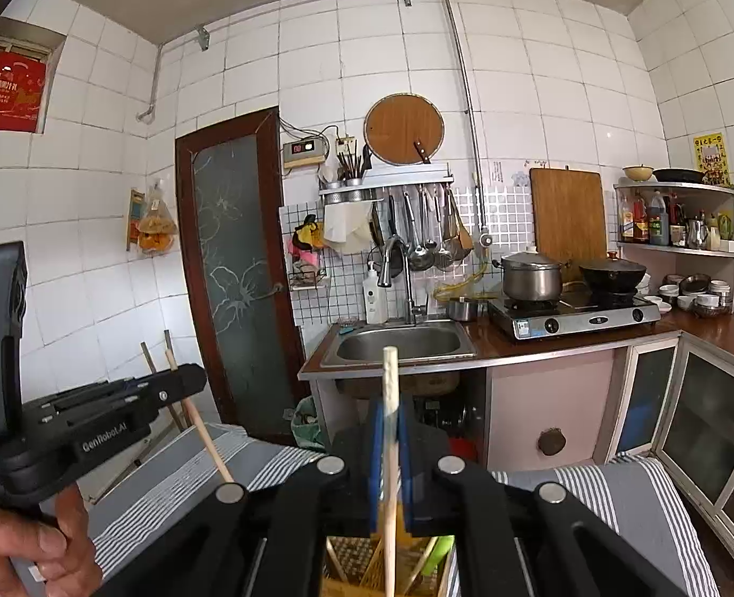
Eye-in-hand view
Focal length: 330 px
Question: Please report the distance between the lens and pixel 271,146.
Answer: 1.47 m.

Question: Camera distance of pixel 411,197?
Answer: 1.39 m.

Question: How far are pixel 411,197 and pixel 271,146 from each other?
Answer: 0.75 m.

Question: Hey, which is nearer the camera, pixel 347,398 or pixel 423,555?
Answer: Pixel 423,555.

